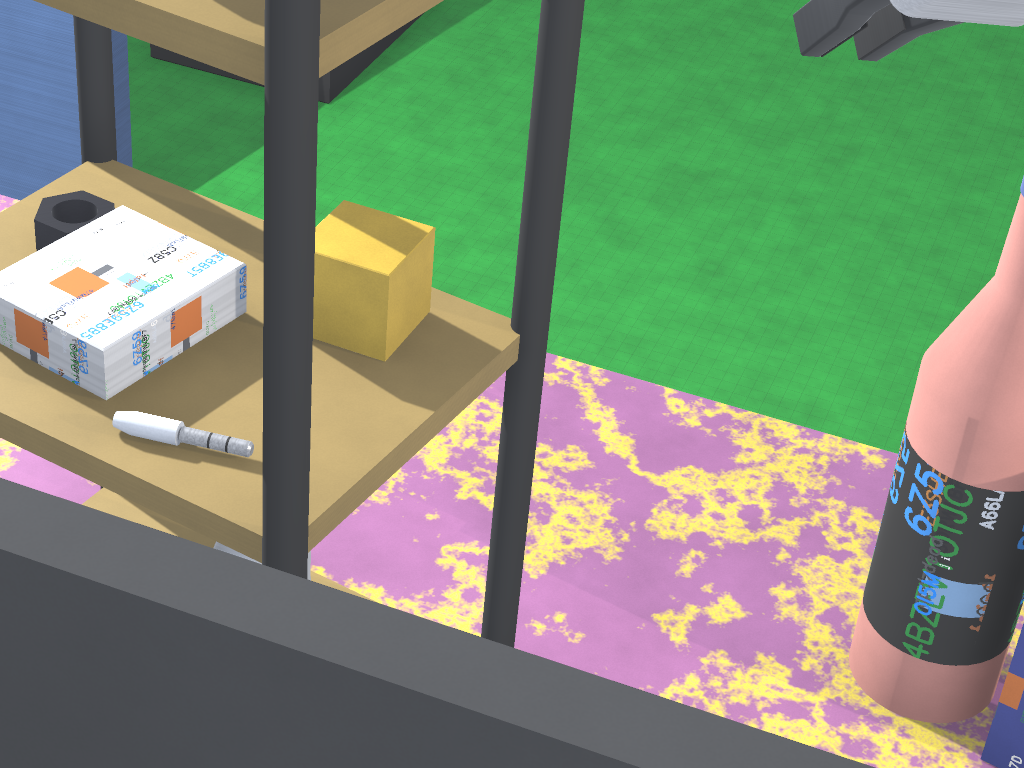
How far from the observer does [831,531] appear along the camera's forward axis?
1092 mm

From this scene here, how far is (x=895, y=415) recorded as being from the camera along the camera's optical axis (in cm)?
259.8

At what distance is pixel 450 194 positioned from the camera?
2971 mm

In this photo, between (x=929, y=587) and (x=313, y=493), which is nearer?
(x=313, y=493)

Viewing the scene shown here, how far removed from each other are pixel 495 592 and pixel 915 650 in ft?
0.684

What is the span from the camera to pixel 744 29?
3524 mm

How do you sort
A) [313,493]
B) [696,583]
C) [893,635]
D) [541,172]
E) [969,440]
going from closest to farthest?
[313,493], [541,172], [969,440], [893,635], [696,583]

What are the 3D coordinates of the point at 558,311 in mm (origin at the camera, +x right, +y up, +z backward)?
(65, 102, -2735)

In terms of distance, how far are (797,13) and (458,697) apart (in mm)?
456

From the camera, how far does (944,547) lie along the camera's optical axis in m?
0.914

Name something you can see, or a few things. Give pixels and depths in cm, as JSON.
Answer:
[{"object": "plug", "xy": [177, 433], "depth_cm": 76.1}]

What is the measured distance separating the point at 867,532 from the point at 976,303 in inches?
9.80

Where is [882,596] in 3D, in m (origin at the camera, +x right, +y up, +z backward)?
(0.182, -0.104, -0.957)

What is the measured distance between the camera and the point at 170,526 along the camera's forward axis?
1031 mm

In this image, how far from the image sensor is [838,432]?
2.557 meters

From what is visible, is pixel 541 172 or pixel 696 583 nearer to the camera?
pixel 541 172

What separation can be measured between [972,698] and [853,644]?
0.215 feet

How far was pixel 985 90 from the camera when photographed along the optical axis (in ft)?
11.160
